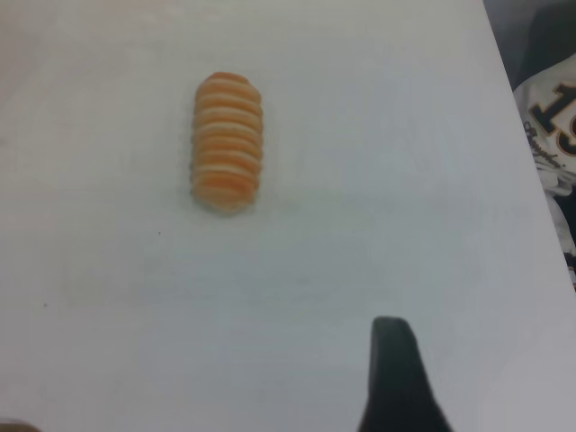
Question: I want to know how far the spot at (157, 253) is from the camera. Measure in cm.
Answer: Approx. 45.8 cm.

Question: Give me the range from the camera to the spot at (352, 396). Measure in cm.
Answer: Approx. 41.3 cm.

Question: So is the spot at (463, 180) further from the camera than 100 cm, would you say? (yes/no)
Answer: No.

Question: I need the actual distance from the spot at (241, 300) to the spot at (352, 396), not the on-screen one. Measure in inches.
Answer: Approx. 4.5 in.

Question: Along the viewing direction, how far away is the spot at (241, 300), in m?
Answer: Approx. 0.443 m.

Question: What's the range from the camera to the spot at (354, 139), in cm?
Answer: Approx. 53.8 cm.

